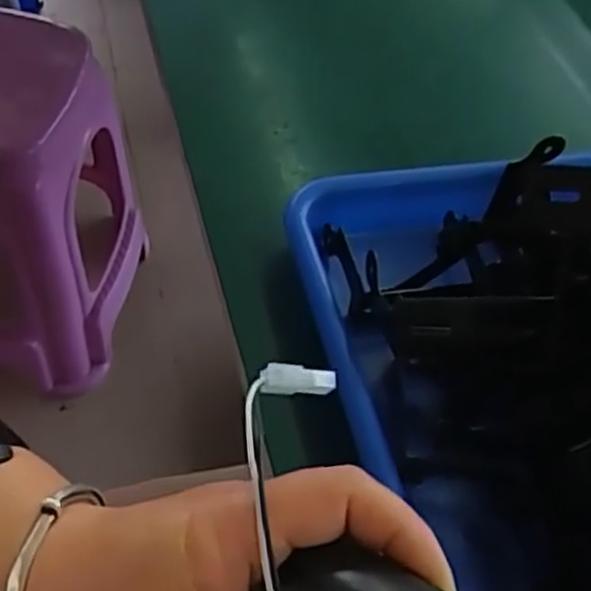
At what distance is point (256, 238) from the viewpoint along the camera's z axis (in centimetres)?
39.6

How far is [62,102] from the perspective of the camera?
871 mm

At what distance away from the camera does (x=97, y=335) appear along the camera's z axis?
43.82 inches

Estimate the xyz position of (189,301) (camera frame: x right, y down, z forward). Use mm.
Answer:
(-184, 11, 1279)

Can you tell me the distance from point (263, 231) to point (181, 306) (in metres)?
0.894

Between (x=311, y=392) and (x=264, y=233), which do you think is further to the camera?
(x=264, y=233)

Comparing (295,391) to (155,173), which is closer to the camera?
(295,391)

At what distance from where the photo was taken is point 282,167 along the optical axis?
411mm

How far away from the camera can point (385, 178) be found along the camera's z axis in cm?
37.6

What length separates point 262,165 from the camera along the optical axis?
414mm

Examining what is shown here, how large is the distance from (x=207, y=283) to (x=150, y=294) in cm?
10.0

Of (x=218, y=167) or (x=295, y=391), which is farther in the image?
(x=218, y=167)

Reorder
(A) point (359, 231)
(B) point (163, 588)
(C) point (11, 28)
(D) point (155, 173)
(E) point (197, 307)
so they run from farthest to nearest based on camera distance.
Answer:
(D) point (155, 173), (E) point (197, 307), (C) point (11, 28), (A) point (359, 231), (B) point (163, 588)

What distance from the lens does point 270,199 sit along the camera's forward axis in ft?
1.315

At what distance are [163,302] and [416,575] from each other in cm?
109.1

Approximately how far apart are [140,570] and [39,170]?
726mm

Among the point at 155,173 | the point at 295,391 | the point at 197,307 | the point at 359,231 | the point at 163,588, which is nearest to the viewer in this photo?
the point at 163,588

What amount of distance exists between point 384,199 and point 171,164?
1287 millimetres

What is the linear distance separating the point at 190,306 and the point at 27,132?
1.667 ft

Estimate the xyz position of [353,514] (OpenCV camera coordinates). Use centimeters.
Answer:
(1.6, 6.2, 21.9)

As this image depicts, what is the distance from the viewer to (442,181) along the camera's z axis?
15.12 inches

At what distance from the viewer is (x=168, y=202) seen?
5.576 ft

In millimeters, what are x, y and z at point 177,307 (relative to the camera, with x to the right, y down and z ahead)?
(-203, 20, 1269)
